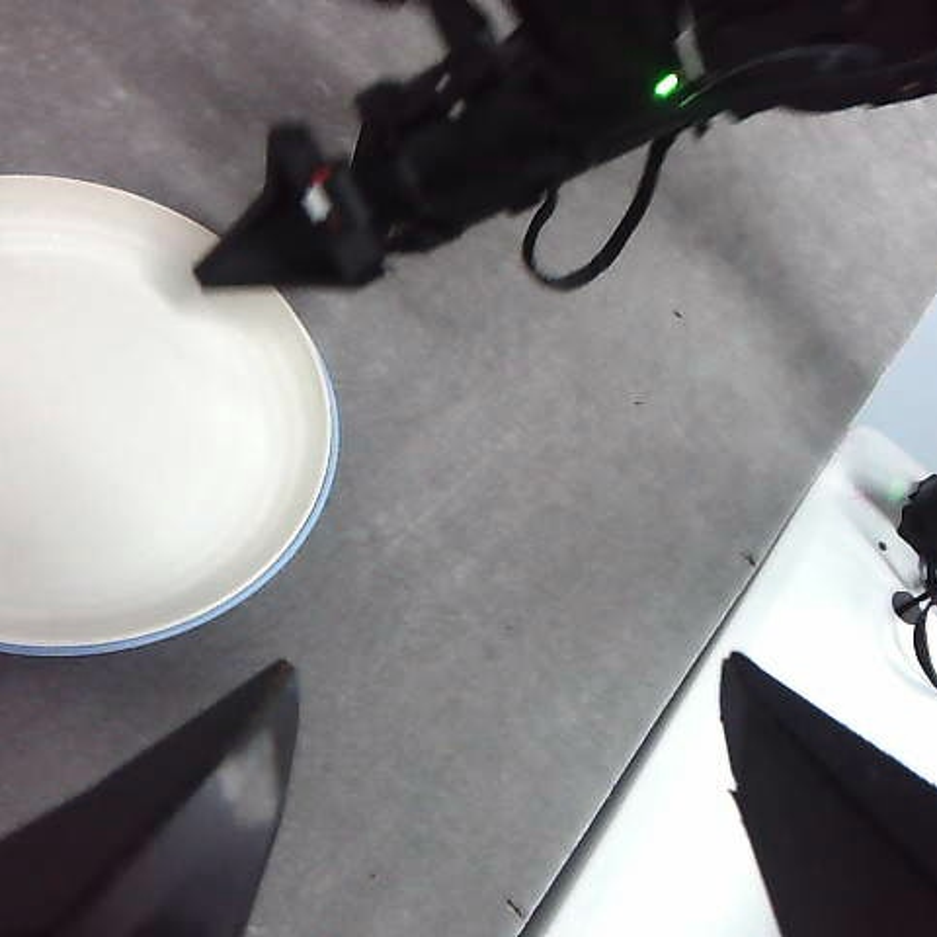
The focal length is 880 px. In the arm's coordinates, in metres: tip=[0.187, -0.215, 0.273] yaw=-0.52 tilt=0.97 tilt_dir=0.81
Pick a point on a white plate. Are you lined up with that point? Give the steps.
White plate: pixel (69, 410)
Spot straight below the gripper: (289, 906)
Error right in the image ≈ -0.112 m
Error up in the image ≈ 0.167 m
Image right, in the arm's axes = (cos(yaw), sin(yaw)) = (cos(-0.52), sin(-0.52)) = (0.868, -0.497)
Image up, in the arm's axes = (-sin(yaw), cos(yaw)) = (0.497, 0.868)
Move = error right * image right + error up * image up = -0.112 * (0.868, -0.497) + 0.167 * (0.497, 0.868) = (-0.014, 0.201) m
Target = tip + move = (0.187, -0.215) + (-0.014, 0.201) = (0.173, -0.014) m
Length of the move = sqrt((-0.014)^2 + 0.201^2) = 0.201 m
Lined up (within 0.02 m)? 0.201 >= 0.02, so no
